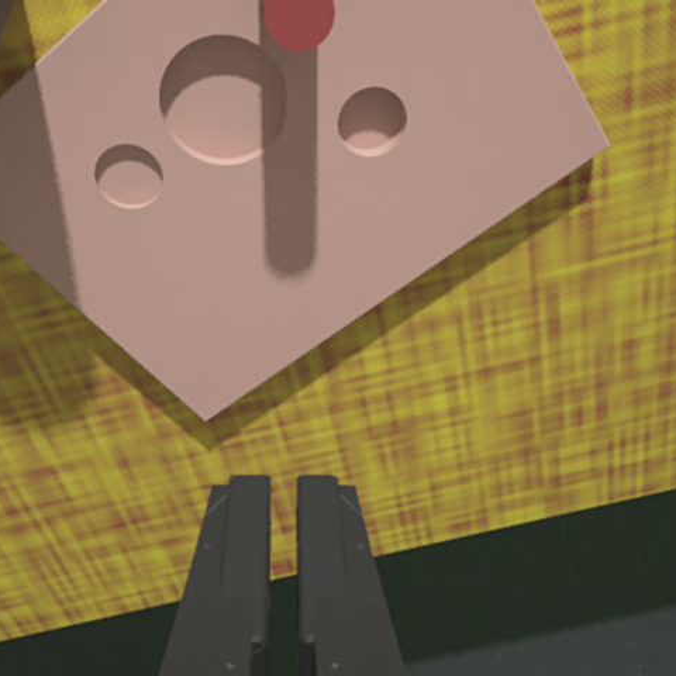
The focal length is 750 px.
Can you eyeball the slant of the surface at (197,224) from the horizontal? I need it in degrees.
0°.

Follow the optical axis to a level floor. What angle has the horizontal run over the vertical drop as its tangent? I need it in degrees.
34°.

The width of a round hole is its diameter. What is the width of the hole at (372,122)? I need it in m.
0.024 meters.

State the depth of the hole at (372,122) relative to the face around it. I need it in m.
0.008 meters.

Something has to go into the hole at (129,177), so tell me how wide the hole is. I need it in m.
0.023 meters.

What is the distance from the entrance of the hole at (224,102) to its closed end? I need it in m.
0.006 meters.

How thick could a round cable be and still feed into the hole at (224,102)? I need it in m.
0.043 meters.

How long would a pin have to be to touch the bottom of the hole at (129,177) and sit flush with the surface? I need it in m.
0.003 meters.

